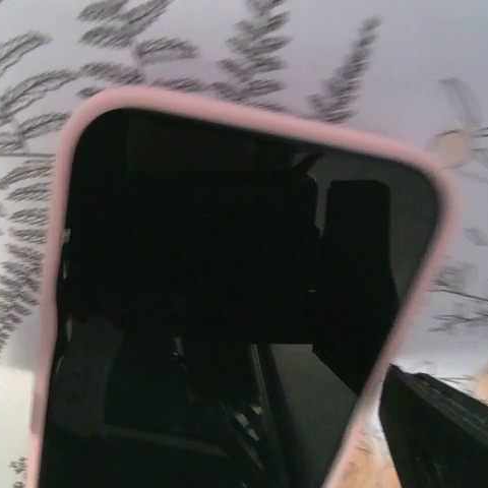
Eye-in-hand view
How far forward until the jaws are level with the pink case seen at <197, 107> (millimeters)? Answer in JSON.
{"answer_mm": 17}
